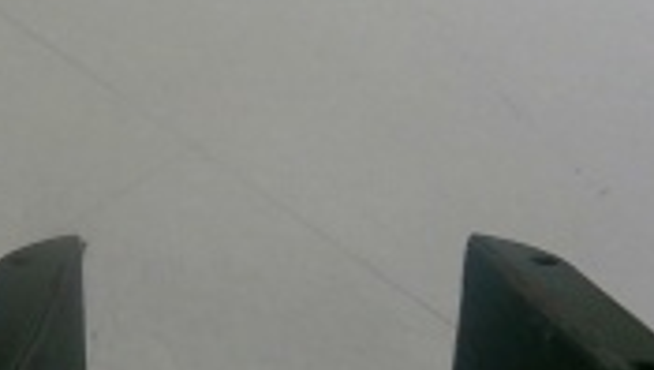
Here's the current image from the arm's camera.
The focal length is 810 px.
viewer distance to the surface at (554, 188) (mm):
222
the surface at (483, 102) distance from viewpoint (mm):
244
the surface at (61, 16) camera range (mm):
231
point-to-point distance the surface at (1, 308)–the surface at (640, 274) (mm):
164
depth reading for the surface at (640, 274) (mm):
204
